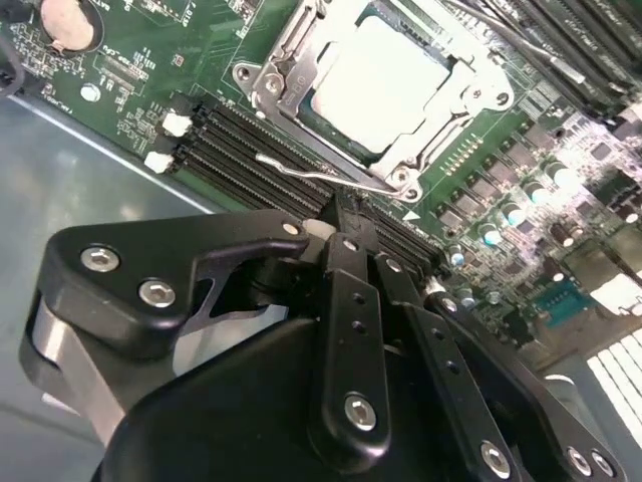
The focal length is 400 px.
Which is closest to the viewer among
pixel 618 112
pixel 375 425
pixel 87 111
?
pixel 375 425

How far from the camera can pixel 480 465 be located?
0.202 ft

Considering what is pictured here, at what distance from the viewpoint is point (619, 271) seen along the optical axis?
0.18 metres

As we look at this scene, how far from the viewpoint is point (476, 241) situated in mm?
206

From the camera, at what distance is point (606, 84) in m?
0.16

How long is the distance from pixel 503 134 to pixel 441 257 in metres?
0.07

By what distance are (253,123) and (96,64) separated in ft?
0.23

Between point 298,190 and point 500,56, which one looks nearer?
point 500,56

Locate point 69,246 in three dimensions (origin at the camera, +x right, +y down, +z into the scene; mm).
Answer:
(-44, 1, 69)

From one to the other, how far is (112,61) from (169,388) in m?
0.16

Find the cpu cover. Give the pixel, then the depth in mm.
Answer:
(291, 66), 159 mm

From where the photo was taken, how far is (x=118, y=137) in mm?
185

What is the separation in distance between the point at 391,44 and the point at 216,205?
11.0 centimetres

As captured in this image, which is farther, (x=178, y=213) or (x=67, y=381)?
(x=178, y=213)

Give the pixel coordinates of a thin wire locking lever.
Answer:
[306,175]

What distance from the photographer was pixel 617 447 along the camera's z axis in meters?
0.17

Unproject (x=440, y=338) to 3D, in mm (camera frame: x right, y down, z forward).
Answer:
(28, 23, 93)

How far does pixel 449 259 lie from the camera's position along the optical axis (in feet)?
0.67

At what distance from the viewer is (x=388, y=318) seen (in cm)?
10.4
